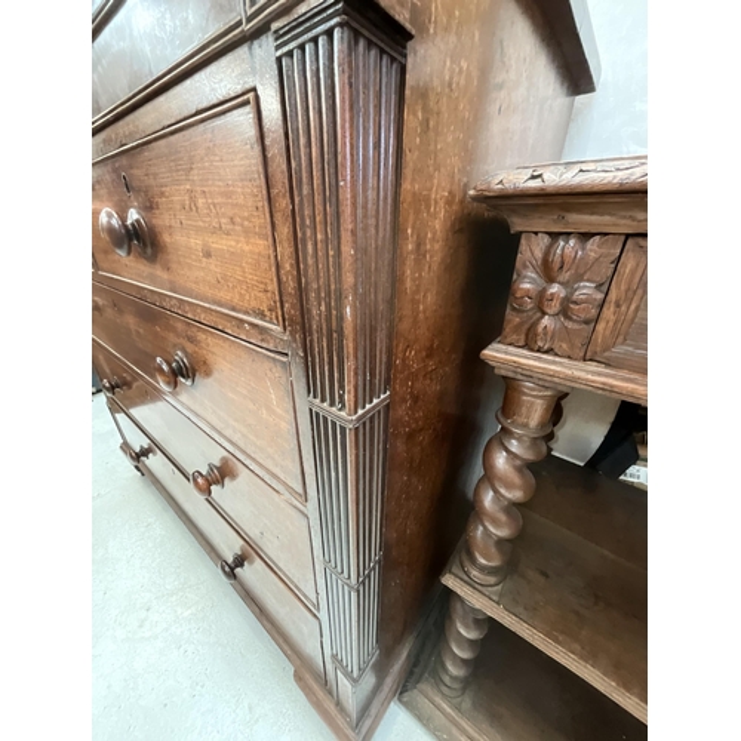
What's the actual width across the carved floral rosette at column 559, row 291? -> Just about 5.2 inches.
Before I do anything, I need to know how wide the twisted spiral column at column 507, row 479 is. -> Around 2.8 inches, I'd say.
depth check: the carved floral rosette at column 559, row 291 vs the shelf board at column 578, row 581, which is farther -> That's the shelf board.
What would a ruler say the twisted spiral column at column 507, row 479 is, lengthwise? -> Looks like 10.9 inches.
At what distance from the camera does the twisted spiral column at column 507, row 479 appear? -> That's 21.2 inches.
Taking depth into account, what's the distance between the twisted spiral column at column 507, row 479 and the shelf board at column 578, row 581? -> Around 9.9 inches, point to point.
